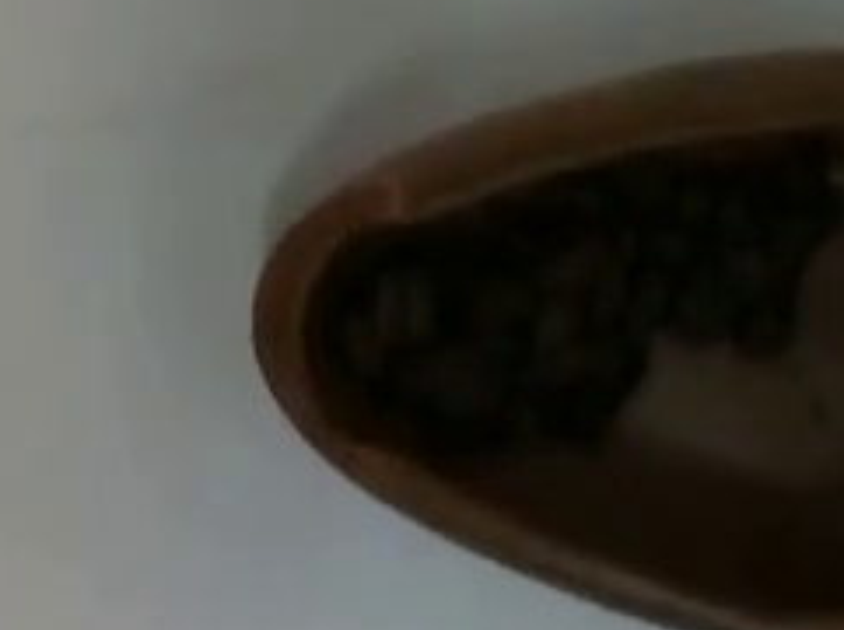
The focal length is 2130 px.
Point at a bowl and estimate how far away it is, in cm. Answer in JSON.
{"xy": [803, 502], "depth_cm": 27.6}
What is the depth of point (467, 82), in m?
0.279
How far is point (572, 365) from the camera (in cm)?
27.3
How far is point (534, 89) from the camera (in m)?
0.279
